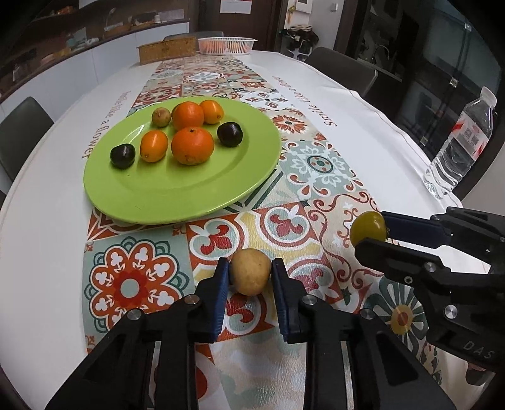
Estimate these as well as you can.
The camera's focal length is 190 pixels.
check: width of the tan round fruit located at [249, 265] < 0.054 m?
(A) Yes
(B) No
A
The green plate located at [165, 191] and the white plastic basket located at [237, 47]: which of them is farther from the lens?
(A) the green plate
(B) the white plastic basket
B
